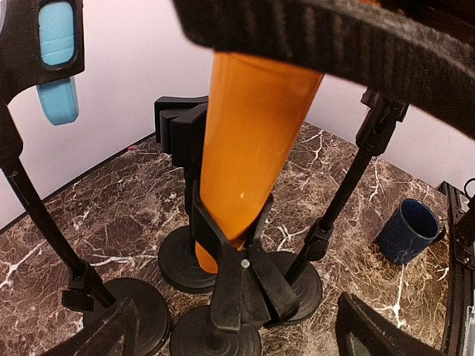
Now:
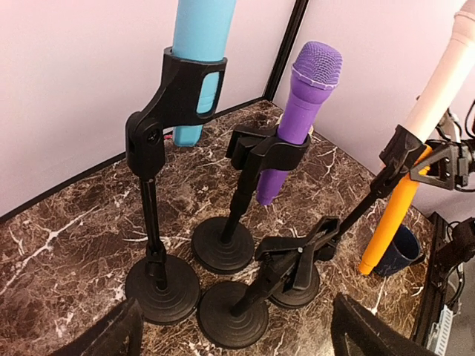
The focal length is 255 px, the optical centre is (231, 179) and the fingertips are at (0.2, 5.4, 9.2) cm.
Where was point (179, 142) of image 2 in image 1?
[48, 114]
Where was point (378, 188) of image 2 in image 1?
[368, 140]
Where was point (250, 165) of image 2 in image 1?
[177, 141]
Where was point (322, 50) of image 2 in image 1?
out of view
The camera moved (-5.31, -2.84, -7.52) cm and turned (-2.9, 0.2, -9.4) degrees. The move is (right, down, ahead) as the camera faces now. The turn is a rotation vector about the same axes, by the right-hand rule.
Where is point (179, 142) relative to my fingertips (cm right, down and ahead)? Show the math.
In image 1: (48, 114)
Lens distortion: too large to triangulate
Estimated depth ≈ 18.1 cm
Right of the camera = (x - centre x) · depth / focal length = (179 - 231) · 18.1 / 255 = -3.7 cm
Down from the camera = (y - centre y) · depth / focal length = (142 - 179) · 18.1 / 255 = -2.6 cm
Offset = (right, down, depth) - fingertips = (-3.7, -2.6, 18.1) - (0.2, 5.4, 9.2) = (-3.9, -8.0, 8.9) cm
Is that point where the fingertips would close? no
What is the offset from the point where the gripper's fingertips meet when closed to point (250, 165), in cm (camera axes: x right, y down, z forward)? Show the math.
In image 1: (177, 141)
Lens distortion: small
Corrected for the turn = (177, 141) rotated by (2.9, -0.2, 9.4) degrees = (184, 119)
Disparity in x = 184 - 250 = -66 px
Pixels from centre = 184 - 231 = -47 px
Depth = (focal length · move right - pixels from centre · move ahead) / disparity = (255 · (-5.31) - (-47) · (-7.52)) / (-66) = (-1354.05 - 353.44) / (-66) = -1707.49 / (-66) = 25.9 cm
Right of the camera = (x - centre x) · depth / focal length = (250 - 231) · 25.9 / 255 = 1.9 cm
Down from the camera = (y - centre y) · depth / focal length = (165 - 179) · 25.9 / 255 = -1.4 cm
Offset = (right, down, depth) - fingertips = (1.9, -1.4, 25.9) - (0.2, 5.4, 9.2) = (1.7, -6.8, 16.7) cm
Is that point where the fingertips would close? no
